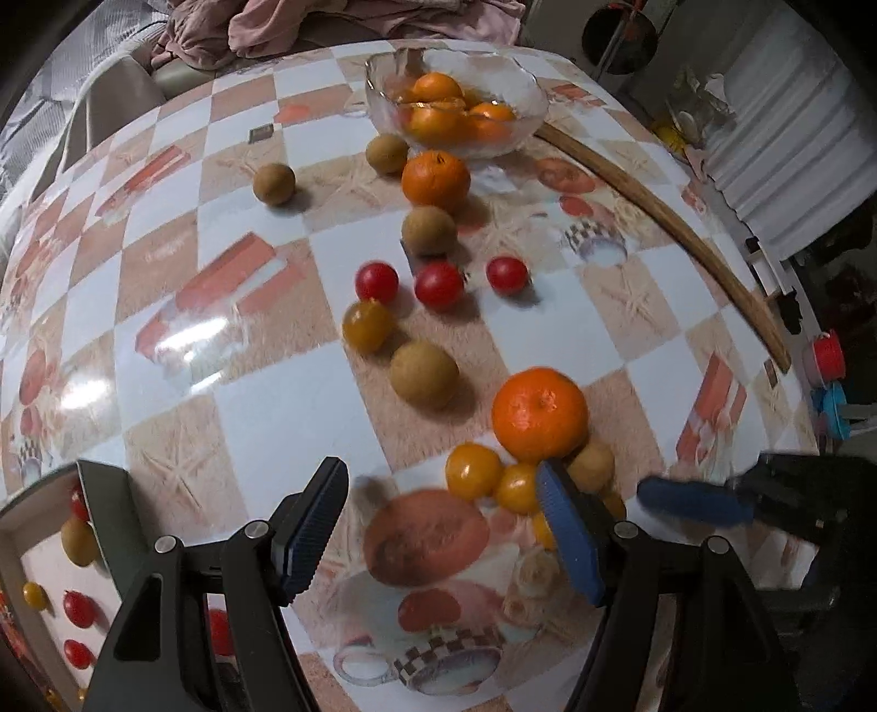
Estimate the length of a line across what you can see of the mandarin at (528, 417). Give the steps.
Actual size ~ 3.8 cm
Opposite edges: (491, 427), (586, 402)
Apparent size = sqrt((586 - 491)**2 + (427 - 402)**2) = 98 px
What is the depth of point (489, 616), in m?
0.121
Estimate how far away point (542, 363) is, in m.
0.158
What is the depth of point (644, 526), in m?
0.142
